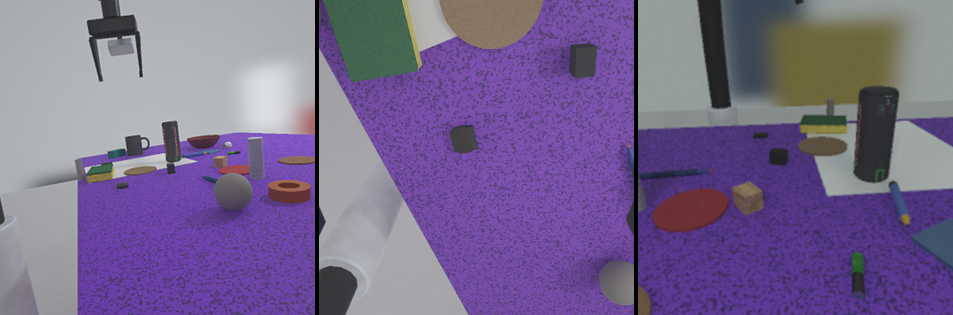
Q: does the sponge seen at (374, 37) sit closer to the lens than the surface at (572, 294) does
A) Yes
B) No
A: A) Yes
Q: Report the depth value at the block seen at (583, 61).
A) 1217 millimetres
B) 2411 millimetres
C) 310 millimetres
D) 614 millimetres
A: C) 310 millimetres
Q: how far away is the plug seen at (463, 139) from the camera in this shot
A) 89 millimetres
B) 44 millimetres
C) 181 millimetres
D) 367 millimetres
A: D) 367 millimetres
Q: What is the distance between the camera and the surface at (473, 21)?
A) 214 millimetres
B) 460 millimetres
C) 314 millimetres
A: C) 314 millimetres
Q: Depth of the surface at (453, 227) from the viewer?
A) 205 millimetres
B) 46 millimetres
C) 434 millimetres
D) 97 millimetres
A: C) 434 millimetres
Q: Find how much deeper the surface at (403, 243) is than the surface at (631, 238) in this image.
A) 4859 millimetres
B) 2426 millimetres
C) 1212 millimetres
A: C) 1212 millimetres
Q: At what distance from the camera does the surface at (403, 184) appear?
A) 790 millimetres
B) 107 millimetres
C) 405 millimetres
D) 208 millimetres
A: C) 405 millimetres
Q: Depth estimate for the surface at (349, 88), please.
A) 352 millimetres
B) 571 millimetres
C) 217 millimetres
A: A) 352 millimetres
